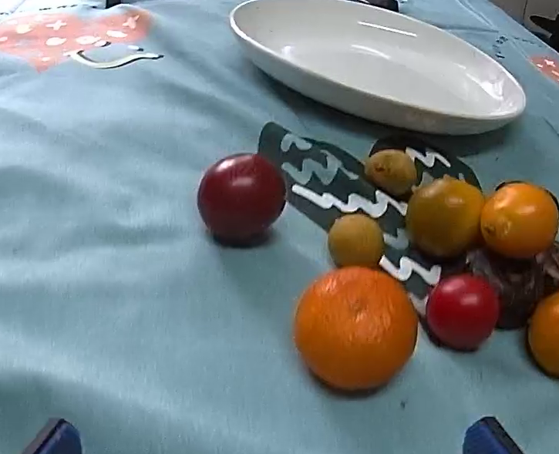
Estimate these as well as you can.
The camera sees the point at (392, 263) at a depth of 22.6 cm.
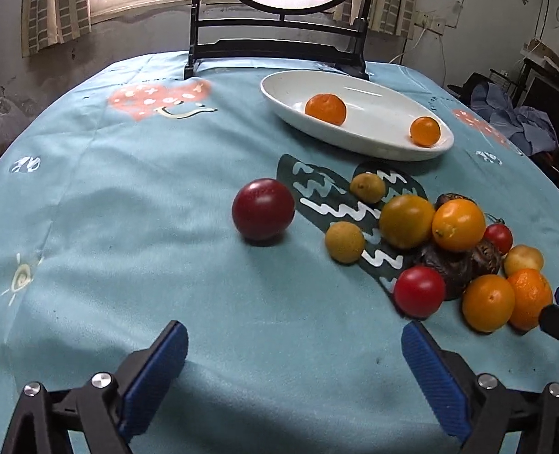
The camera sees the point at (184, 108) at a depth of 32.2 cm.
